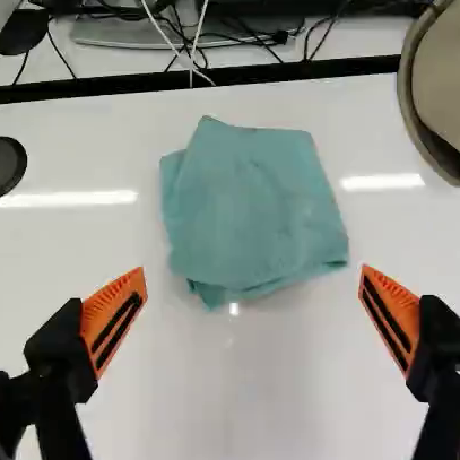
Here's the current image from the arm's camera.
Can you estimate how wide the teal-green cloth towel actually is?
A) 34.6 cm
B) 11.2 cm
C) 19.7 cm
C)
How far away does the teal-green cloth towel sit from the point where this was shot?
A) 6.9 cm
B) 28.6 cm
C) 14.1 cm
B)
